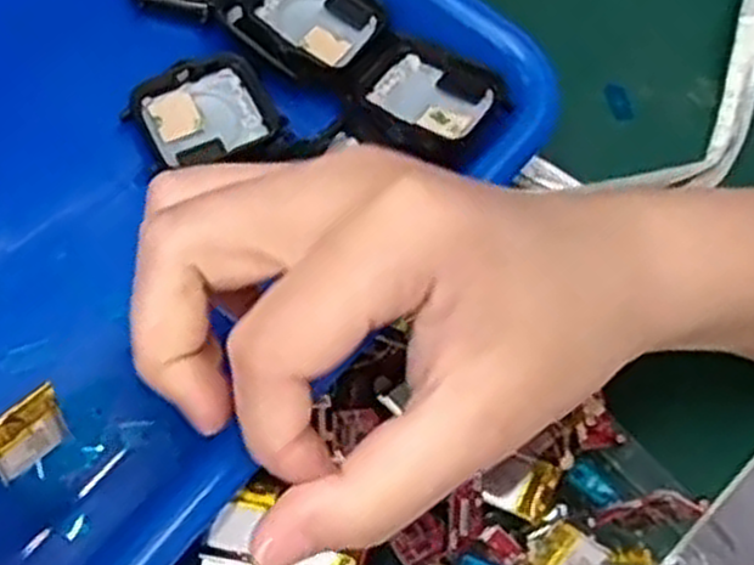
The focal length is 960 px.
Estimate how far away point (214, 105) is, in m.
0.310
